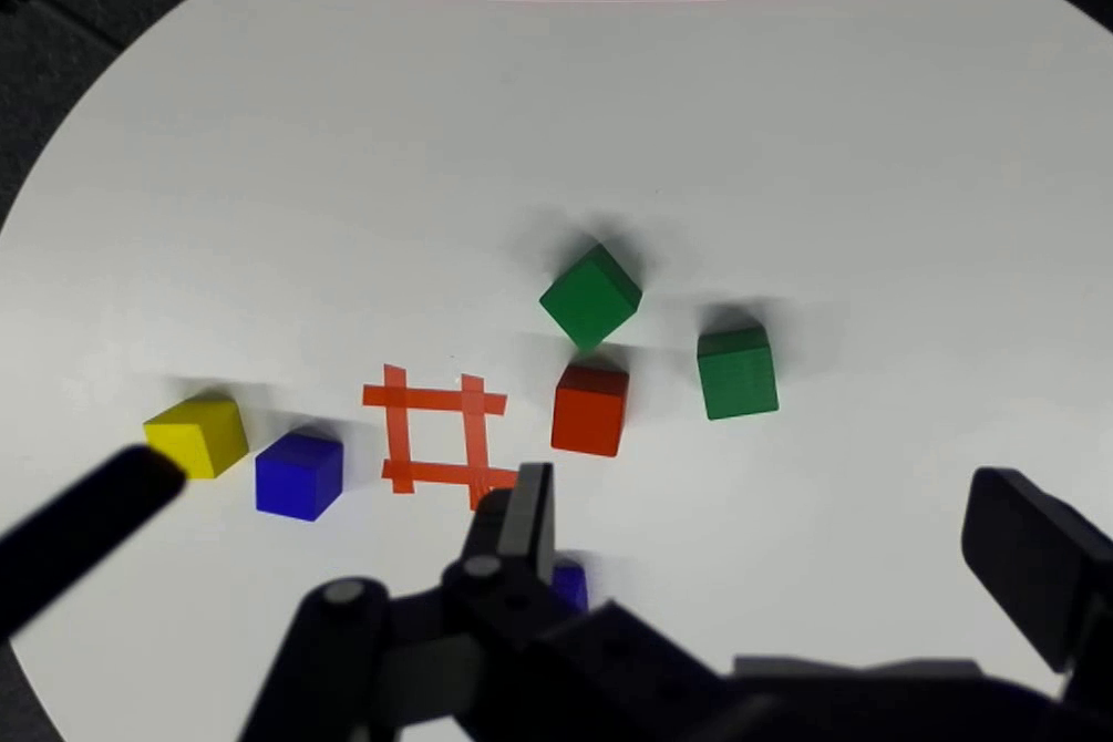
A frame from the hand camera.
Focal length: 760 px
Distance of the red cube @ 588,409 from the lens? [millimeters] 540
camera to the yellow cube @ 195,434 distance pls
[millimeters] 593
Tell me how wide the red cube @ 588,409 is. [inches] 2.0
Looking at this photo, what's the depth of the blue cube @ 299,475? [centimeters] 59.3
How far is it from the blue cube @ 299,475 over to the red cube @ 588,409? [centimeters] 23.9
